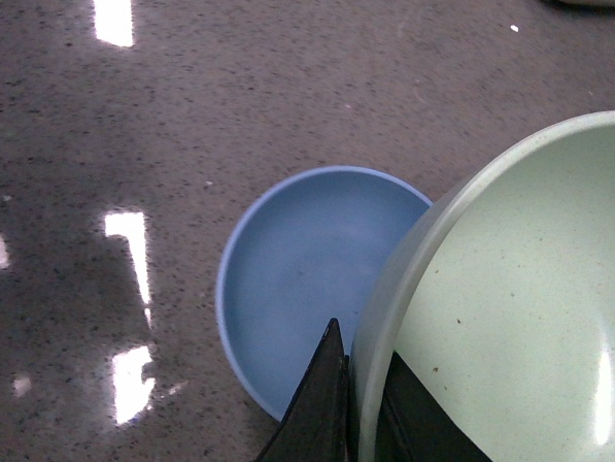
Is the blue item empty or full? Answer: Empty
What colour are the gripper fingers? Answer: Black
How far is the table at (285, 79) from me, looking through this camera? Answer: 26.8 centimeters
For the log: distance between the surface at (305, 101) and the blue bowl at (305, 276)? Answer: 11.7 centimeters
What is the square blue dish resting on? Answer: The blue dish is round, not square, and it rests on a speckled brown-grey surface.
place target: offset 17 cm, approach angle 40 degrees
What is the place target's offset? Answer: The place target's offset is 17 cm.
